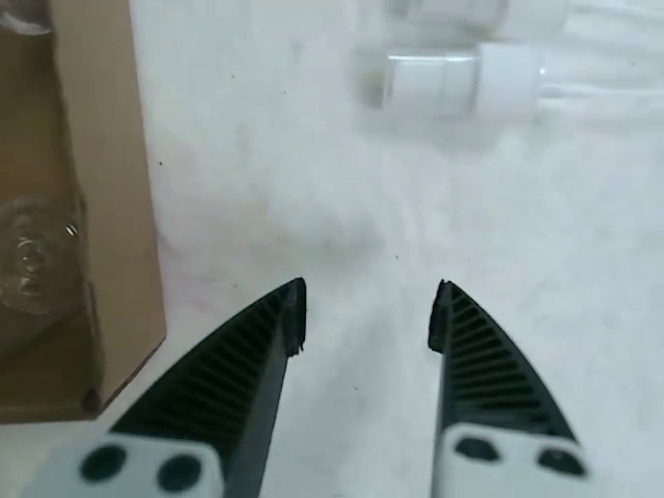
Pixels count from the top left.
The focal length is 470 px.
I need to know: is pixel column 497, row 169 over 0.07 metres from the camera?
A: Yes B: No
A: Yes

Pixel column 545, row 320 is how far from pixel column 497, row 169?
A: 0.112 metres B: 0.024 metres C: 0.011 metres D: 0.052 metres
D: 0.052 metres

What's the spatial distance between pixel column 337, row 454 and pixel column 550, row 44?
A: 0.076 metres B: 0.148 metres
B: 0.148 metres

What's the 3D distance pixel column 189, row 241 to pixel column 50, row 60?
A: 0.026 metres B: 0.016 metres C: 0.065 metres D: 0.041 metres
C: 0.065 metres

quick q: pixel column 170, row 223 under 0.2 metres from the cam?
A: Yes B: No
A: Yes

